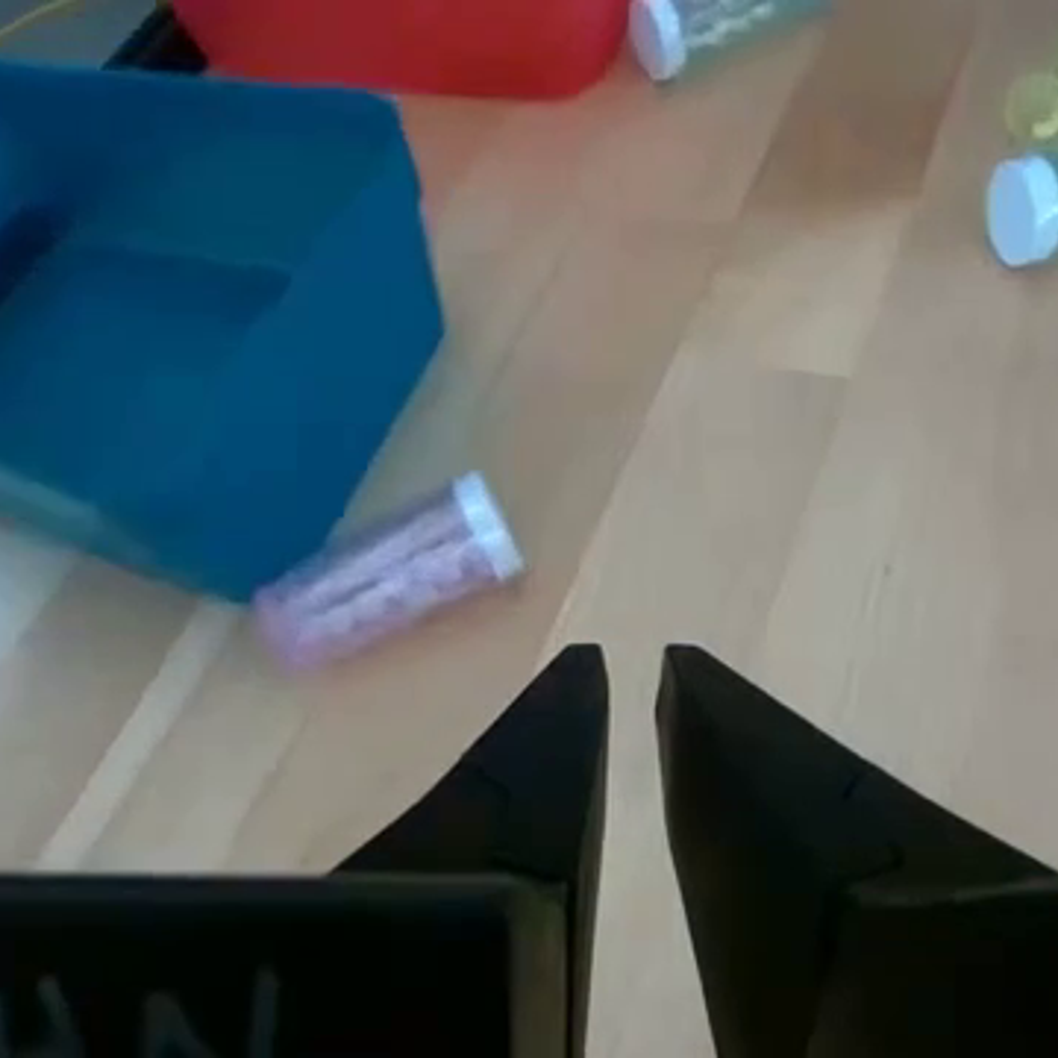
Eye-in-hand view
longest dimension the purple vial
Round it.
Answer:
approximately 6 cm
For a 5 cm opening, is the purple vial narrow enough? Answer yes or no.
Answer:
yes
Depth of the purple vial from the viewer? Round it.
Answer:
approximately 22 cm
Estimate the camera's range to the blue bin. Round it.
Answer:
approximately 32 cm
